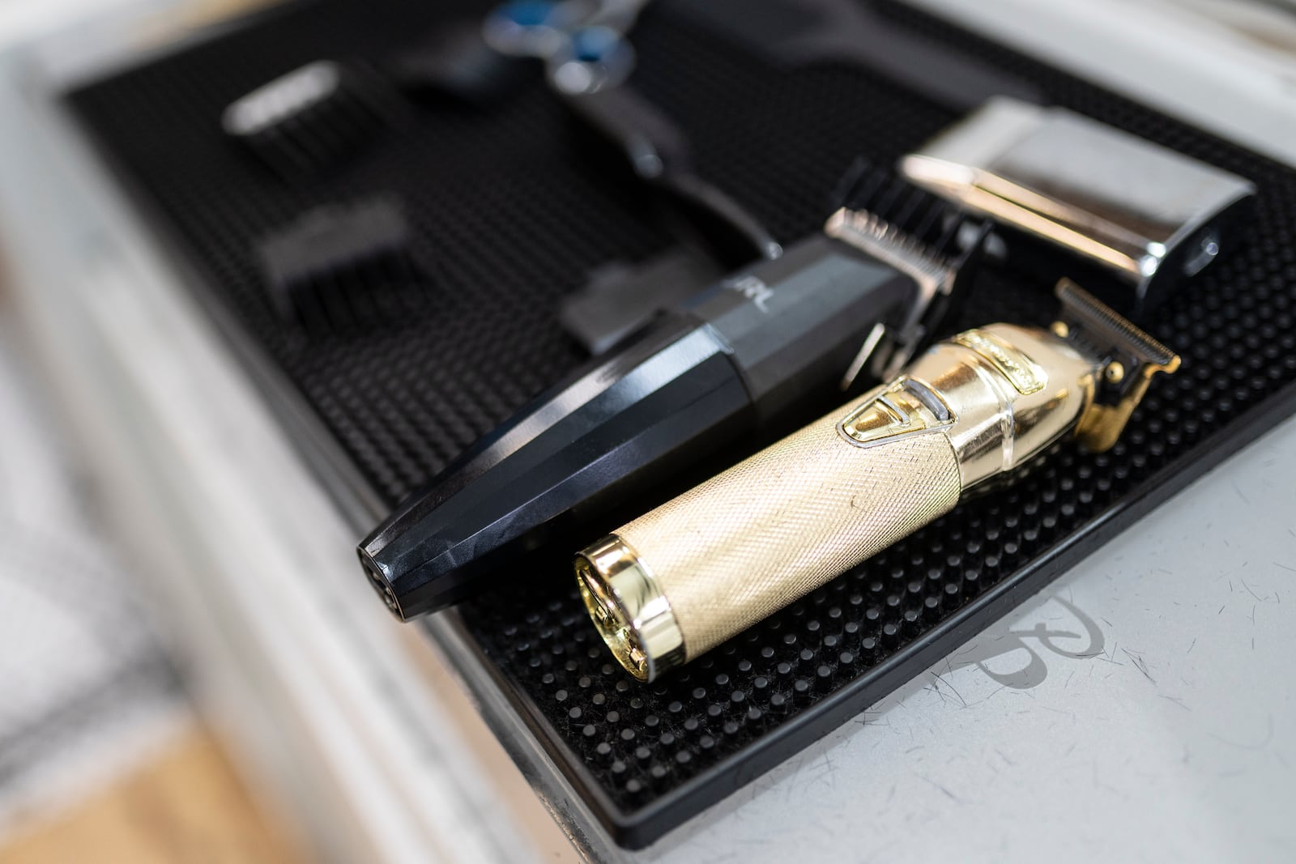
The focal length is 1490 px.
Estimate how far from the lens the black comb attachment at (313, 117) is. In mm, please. 507 mm
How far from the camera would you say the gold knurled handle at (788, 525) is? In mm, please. 315 mm
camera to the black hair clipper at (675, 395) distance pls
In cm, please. 33.6 cm
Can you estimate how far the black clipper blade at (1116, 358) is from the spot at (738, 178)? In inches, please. 6.1 in
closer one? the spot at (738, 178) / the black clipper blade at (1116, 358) the black clipper blade at (1116, 358)
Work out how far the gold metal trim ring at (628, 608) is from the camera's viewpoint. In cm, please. 30.2 cm
